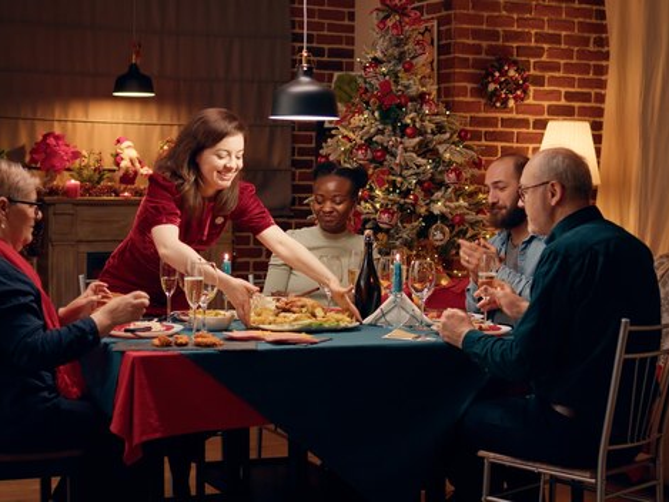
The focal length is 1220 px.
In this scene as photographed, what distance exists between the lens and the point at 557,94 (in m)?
7.52

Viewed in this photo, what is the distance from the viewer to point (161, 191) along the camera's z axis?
4.29 meters

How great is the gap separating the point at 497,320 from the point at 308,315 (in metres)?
0.70

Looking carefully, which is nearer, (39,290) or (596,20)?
(39,290)

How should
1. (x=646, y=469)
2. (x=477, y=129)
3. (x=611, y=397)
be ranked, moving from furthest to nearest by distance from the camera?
(x=477, y=129), (x=646, y=469), (x=611, y=397)

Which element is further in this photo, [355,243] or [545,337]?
[355,243]

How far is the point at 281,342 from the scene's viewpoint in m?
3.63

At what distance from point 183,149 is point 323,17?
4.50 m

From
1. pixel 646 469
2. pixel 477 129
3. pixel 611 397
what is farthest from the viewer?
pixel 477 129

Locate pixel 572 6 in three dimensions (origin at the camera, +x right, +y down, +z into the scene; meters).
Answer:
(1.46, -1.50, 7.55)

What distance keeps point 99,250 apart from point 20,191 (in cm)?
417

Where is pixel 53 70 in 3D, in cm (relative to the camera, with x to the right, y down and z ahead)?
(-182, -117, 788)

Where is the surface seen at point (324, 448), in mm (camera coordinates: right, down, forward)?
(-30, 586, 3633)

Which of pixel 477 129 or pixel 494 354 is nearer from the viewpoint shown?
pixel 494 354

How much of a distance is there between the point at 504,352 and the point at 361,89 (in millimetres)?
3476

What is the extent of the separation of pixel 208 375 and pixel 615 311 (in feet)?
3.76

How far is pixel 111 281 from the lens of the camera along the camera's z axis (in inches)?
177

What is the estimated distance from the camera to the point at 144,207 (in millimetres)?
4291

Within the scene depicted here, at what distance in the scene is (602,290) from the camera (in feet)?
11.1

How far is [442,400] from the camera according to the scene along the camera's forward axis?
3787 mm

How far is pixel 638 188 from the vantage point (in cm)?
694

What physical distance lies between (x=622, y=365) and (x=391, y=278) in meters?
1.12

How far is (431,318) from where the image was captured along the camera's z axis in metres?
4.24
